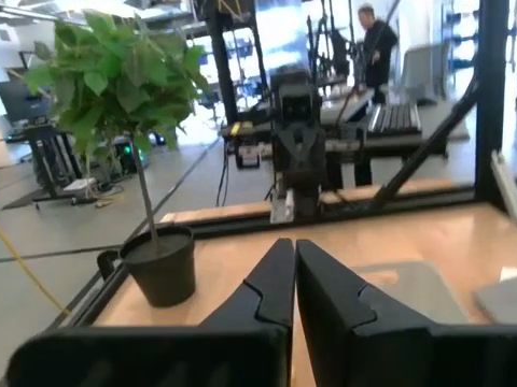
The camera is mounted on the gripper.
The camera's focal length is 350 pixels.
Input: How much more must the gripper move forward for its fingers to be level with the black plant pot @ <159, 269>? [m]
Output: Looks like 0.350 metres.
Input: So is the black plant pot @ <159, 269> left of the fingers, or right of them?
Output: I'm going with left.
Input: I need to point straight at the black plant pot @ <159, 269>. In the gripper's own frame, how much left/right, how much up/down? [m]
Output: Move the gripper 0.166 metres left and 0.221 metres down.
